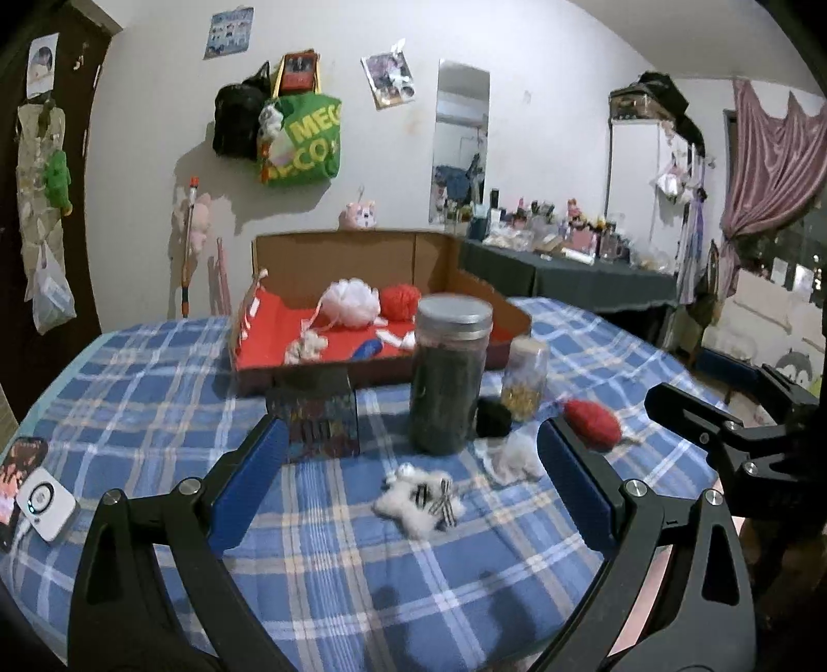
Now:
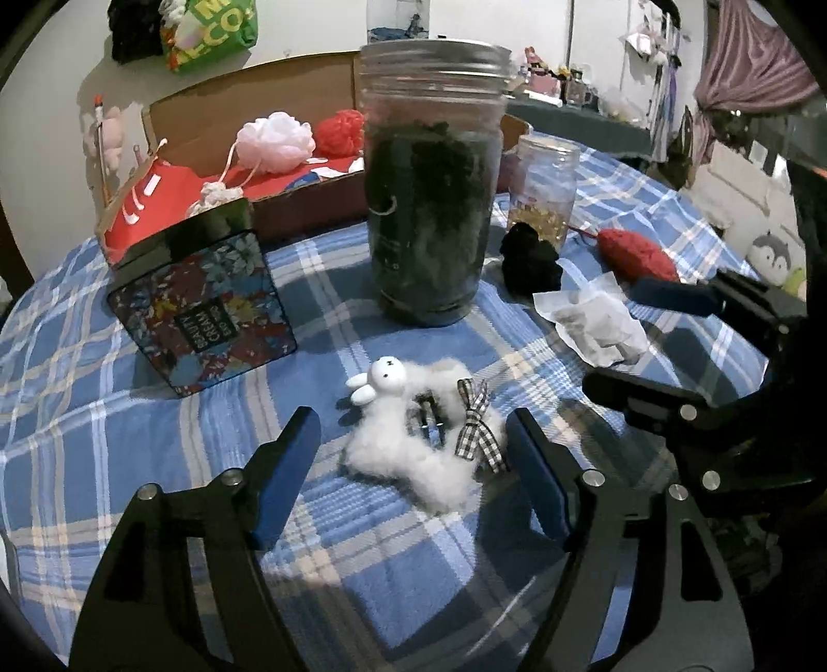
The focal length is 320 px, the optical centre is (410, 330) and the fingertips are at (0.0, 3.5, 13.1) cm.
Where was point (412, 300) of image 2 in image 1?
[428, 439]
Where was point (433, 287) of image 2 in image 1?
[441, 434]
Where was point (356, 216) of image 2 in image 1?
[403, 379]
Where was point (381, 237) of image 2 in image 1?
[417, 404]
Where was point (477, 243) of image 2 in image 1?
[467, 414]
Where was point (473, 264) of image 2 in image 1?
[465, 425]
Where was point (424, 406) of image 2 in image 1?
[420, 490]
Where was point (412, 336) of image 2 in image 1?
[425, 458]
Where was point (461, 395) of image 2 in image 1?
[441, 487]
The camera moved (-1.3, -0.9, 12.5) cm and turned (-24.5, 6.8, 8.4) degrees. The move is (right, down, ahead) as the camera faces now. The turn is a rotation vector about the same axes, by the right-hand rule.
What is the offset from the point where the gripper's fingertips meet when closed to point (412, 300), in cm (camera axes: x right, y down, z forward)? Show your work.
Same point in image 1: (428, 439)
Lens distortion: too large to triangulate
Estimated depth: about 15.0 cm
Right of the camera = (x - centre x) * depth / focal length = (412 - 410) * 15.0 / 320 = 0.1 cm
Down from the camera = (y - centre y) * depth / focal length = (300 - 330) * 15.0 / 320 = -1.4 cm
Offset = (right, down, depth) - fingertips = (0.1, -1.4, 15.0) - (0.0, 3.5, 13.1) = (0.1, -4.9, 1.9) cm
Is that point where the fingertips would close? no
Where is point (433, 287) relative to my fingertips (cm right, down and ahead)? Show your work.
Same point in image 1: (441, 434)
Lens distortion: too large to triangulate
Estimated depth: about 14.3 cm
Right of the camera = (x - centre x) * depth / focal length = (433 - 410) * 14.3 / 320 = 1.0 cm
Down from the camera = (y - centre y) * depth / focal length = (287 - 330) * 14.3 / 320 = -1.9 cm
Offset = (right, down, depth) - fingertips = (1.0, -1.9, 14.3) - (0.0, 3.5, 13.1) = (1.0, -5.4, 1.2) cm
Is that point where the fingertips would close? no
